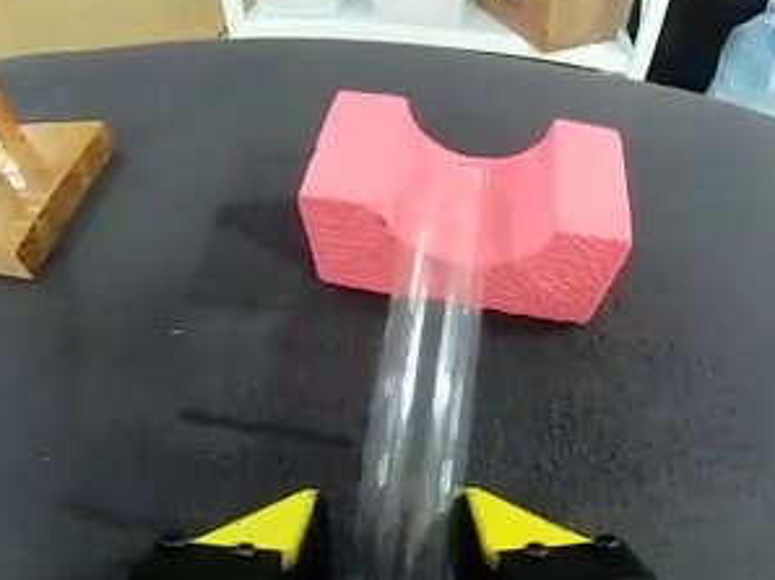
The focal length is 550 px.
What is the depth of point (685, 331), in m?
0.154
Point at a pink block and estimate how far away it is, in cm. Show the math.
Position in the image: (544, 211)
Edge pixels: (304, 179), (630, 233)
Span in pixels = √((630 - 304)² + (233 - 179)²) = 330 px
Real span ≈ 8.1 cm
Distance from the camera = focal length × real span / span in pixels = 550 × 8.1 / 330 = 13.5 cm
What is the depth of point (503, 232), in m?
0.139
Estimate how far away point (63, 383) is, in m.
0.138
